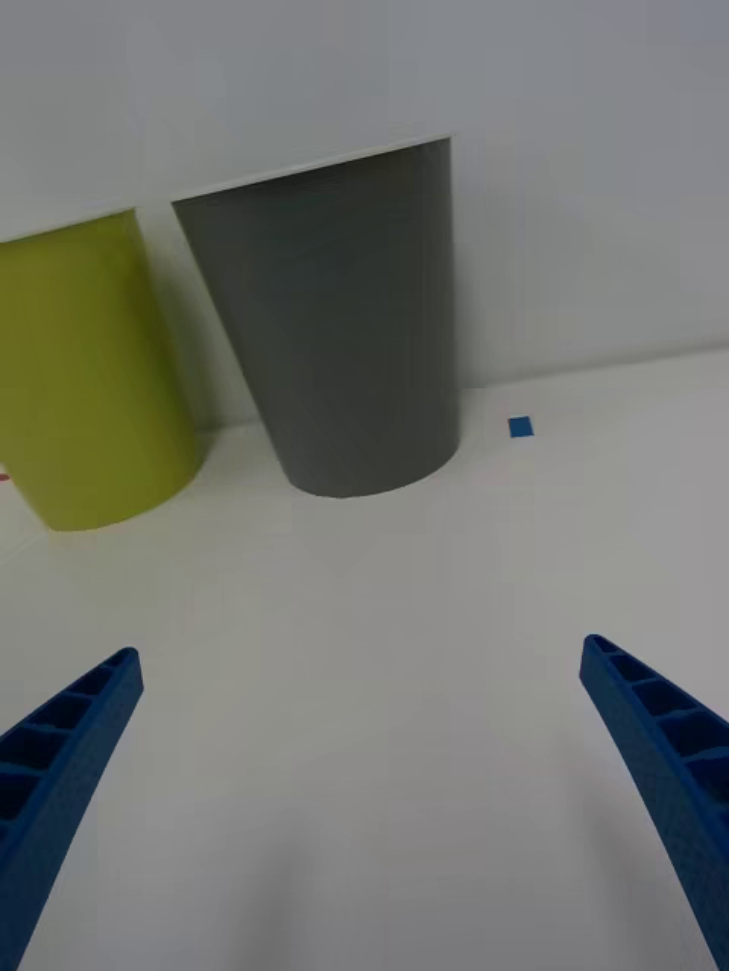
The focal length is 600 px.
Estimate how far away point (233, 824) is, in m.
0.25
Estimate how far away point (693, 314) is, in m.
0.56
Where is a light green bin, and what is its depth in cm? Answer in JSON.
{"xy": [82, 380], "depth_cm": 44.6}
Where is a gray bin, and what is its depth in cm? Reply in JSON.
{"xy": [350, 334], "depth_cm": 39.5}
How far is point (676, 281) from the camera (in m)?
0.55
